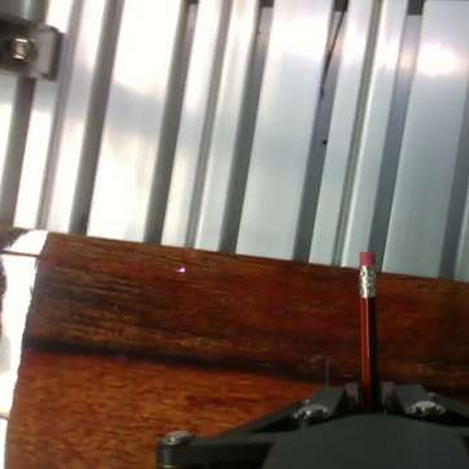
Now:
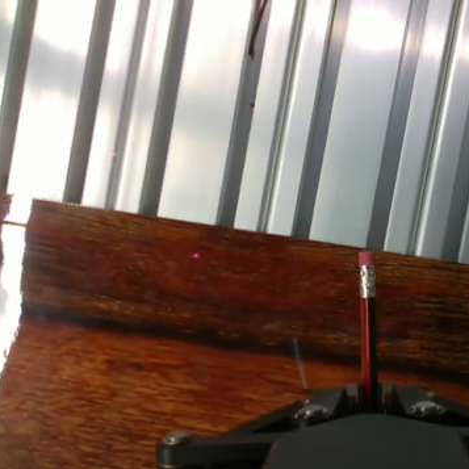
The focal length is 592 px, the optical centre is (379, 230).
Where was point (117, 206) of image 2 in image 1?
[197, 245]
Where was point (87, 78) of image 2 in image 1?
[165, 123]
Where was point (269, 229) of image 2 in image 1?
[343, 262]
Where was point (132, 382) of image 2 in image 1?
[213, 417]
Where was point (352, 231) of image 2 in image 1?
[424, 263]
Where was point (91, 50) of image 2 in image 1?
[168, 96]
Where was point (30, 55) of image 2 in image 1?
[110, 101]
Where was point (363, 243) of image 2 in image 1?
[435, 274]
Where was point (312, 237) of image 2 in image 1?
[384, 269]
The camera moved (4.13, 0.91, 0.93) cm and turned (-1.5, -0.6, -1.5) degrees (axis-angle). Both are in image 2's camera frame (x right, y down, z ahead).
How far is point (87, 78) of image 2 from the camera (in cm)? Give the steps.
Same point in image 1: (165, 123)
Lens distortion: small
With the camera's turn undone = (165, 123) rotated by (1.5, 0.6, 1.5) degrees = (174, 102)
Shift in x = 174 - 87 = 87 px
Pixels from centre = 174 - 379 = -205 px
Depth = (focal length * move right - pixels from centre * move ahead) / shift = (592 * 4.13 - (-205) * 0.93) / 87 = (2444.96 - (-190.65)) / 87 = 2635.61 / 87 = 30.3 cm
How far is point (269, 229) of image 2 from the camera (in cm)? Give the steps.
Same point in image 1: (343, 262)
Lens distortion: small
With the camera's turn undone = (343, 262) rotated by (1.5, 0.6, 1.5) degrees = (349, 246)
Shift in x = 349 - 269 = 80 px
Pixels from centre = 349 - 379 = -30 px
Depth = (focal length * move right - pixels from centre * move ahead) / shift = (592 * 4.13 - (-30) * 0.93) / 80 = (2444.96 - (-27.9)) / 80 = 2472.86 / 80 = 30.9 cm
